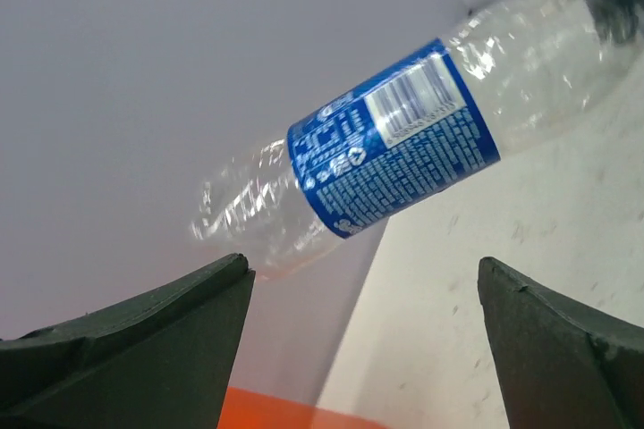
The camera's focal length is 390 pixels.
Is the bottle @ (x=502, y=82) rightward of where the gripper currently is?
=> yes
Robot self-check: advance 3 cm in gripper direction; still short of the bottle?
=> yes
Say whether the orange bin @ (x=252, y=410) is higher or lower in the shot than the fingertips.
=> lower
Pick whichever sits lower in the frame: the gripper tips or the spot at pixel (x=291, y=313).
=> the spot at pixel (x=291, y=313)
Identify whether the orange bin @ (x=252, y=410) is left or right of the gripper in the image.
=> left
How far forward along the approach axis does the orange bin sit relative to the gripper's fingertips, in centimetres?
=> roughly 3.0 cm
